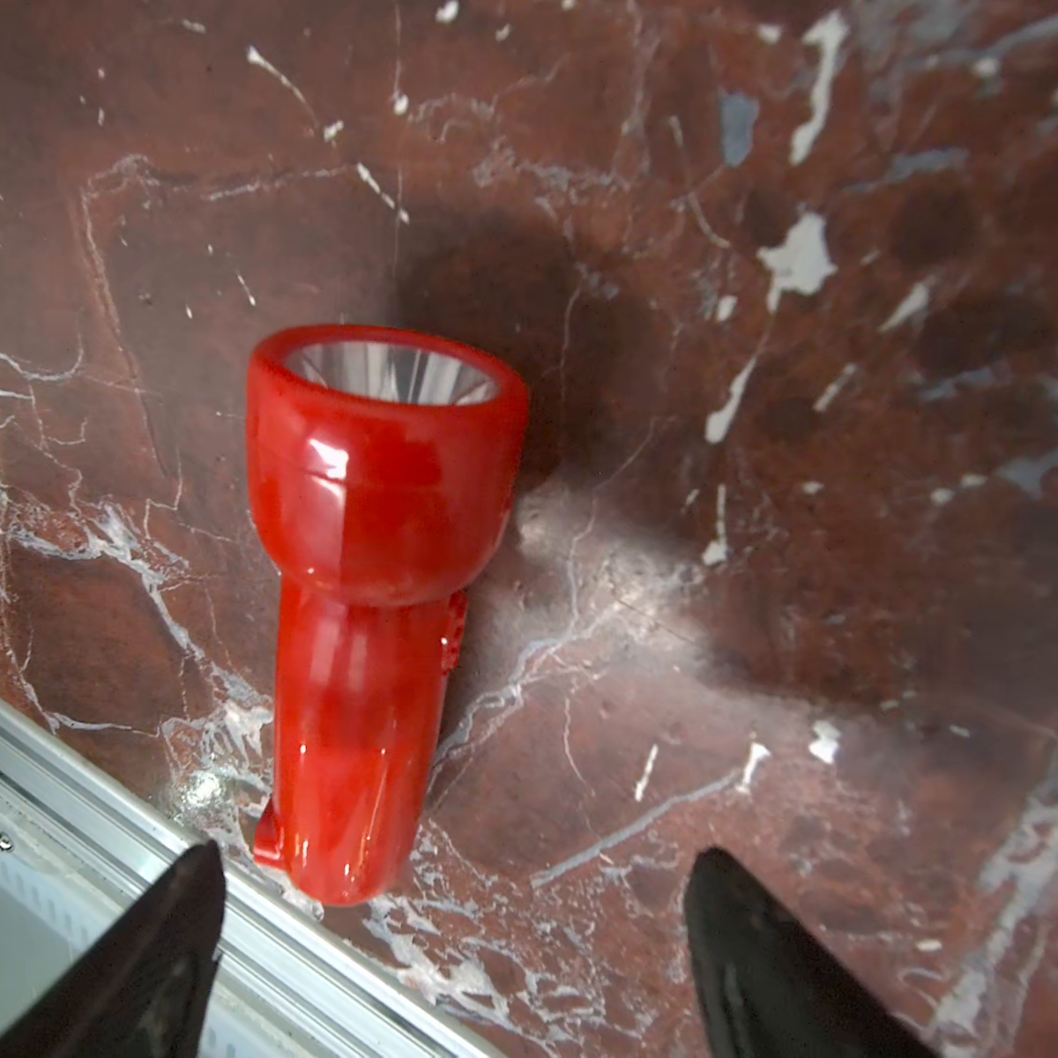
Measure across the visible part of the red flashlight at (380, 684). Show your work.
Real size: about 11.7 cm
Edge pixels: (376, 894), (389, 329)
Size in the image = sqrt((389 - 376)^2 + (894 - 329)^2) = 565 px
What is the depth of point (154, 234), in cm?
13.7
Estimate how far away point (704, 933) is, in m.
0.089
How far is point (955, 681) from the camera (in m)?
0.102
